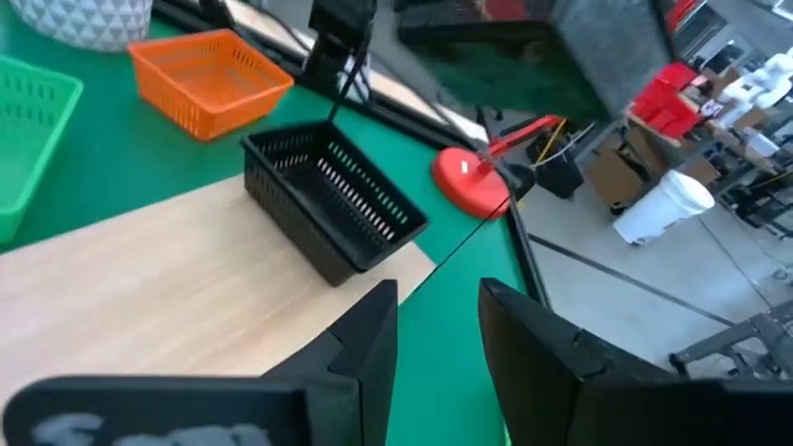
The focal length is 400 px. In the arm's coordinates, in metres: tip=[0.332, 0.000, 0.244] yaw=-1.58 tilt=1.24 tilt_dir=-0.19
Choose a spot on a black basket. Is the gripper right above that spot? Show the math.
Black basket: at (328, 197)
Where the gripper would land: below the image
Error right in the image: about 0.008 m
Error up in the image: about 0.271 m
Image right, in the arm's axes = (cos(yaw), sin(yaw)) = (cos(-1.58), sin(-1.58)) = (-0.009, -1.000)
Image up, in the arm's axes = (-sin(yaw), cos(yaw)) = (1.000, -0.009)
Move = error right * image right + error up * image up = 0.008 * (-0.009, -1.000) + 0.271 * (1.000, -0.009) = (0.271, -0.010) m
Target = tip + move = (0.332, 0.000) + (0.271, -0.010) = (0.603, -0.010) m
Length of the move = sqrt(0.271^2 + (-0.010)^2) = 0.271 m
Lined up (within 0.02 m)? 0.271 >= 0.02, so no
